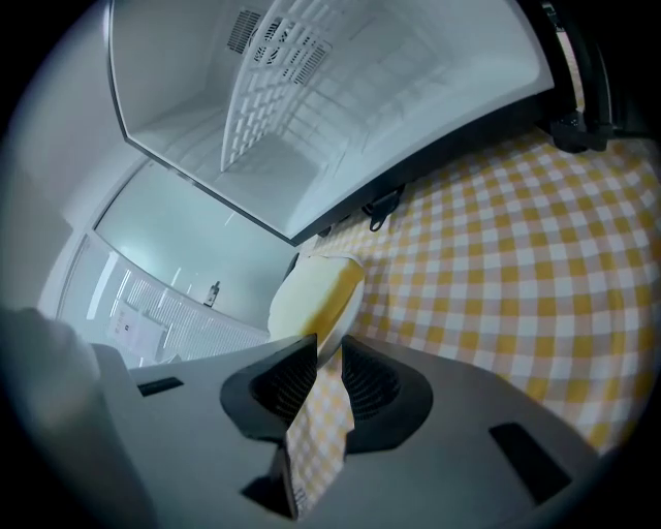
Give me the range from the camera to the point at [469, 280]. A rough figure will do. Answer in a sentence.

The photo places the point at [469, 280] at a depth of 78 millimetres.

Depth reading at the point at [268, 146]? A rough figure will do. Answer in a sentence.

Measured from the camera, the point at [268, 146] is 278 millimetres away.

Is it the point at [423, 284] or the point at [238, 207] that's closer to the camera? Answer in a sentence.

For the point at [423, 284] versus the point at [238, 207], closer to the camera is the point at [423, 284].

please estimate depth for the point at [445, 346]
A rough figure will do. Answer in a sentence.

Seen from the camera, the point at [445, 346] lies at a depth of 73 millimetres.

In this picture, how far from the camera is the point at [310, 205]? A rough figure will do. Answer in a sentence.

The estimated depth of the point at [310, 205] from the camera is 266 millimetres.

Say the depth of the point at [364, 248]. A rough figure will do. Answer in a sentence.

The distance from the camera to the point at [364, 248] is 188 millimetres.

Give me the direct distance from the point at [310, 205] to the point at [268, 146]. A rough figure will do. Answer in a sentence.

The estimated distance from the point at [268, 146] to the point at [310, 205] is 179 millimetres.

